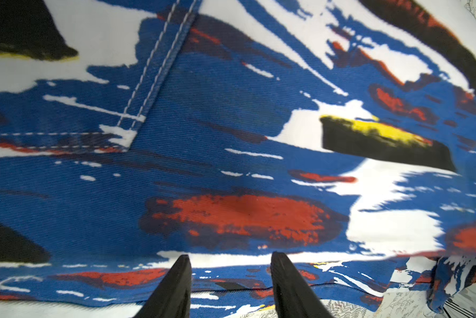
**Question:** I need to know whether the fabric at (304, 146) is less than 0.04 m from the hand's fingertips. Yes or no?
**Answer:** no

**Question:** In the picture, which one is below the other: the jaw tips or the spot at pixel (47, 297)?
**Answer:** the spot at pixel (47, 297)

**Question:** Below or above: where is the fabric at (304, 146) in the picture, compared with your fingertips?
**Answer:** above

